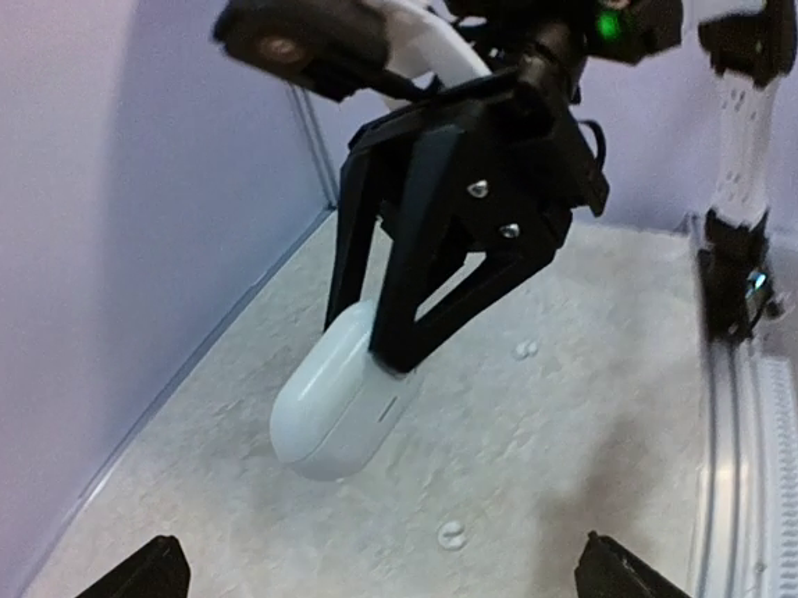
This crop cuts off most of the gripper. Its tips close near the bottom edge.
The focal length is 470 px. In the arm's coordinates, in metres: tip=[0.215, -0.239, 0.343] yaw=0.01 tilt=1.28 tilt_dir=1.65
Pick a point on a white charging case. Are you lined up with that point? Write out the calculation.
White charging case: at (342, 402)
Spot straight below the gripper: below the image
Error right in the image ≈ -0.013 m
Error up in the image ≈ 0.057 m
Image right, in the arm's axes = (cos(yaw), sin(yaw)) = (cos(0.01), sin(0.01)) = (1.000, 0.010)
Image up, in the arm's axes = (-sin(yaw), cos(yaw)) = (-0.010, 1.000)
Move = error right × image right + error up × image up = -0.013 × (1.000, 0.010) + 0.057 × (-0.010, 1.000) = (-0.014, 0.057) m
Target = tip + move = (0.215, -0.239) + (-0.014, 0.057) = (0.201, -0.182) m
Length of the move = √((-0.014)² + 0.057²) = 0.059 m
Lined up (within 0.02 m)? 0.059 ≥ 0.02, so no
